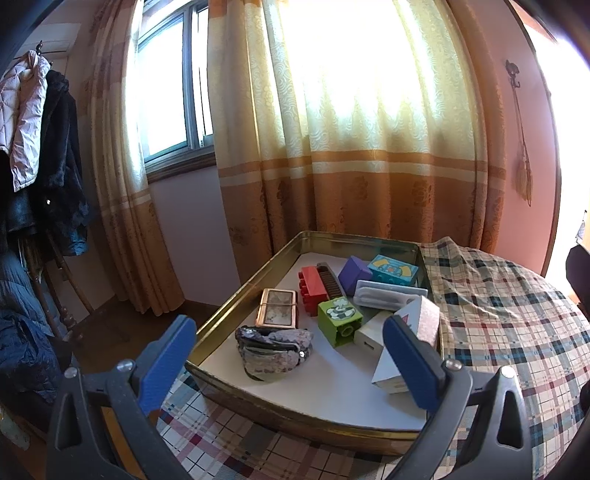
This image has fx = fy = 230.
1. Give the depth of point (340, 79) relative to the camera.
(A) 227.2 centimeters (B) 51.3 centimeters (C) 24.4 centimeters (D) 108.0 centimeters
B
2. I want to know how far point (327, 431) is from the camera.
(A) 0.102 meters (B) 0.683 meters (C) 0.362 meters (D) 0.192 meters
A
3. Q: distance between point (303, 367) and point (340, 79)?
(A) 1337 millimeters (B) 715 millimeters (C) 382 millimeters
B
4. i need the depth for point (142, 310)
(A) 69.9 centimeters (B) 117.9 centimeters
B
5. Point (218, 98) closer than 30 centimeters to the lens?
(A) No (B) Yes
A
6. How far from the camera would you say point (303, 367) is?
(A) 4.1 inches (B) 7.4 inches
B
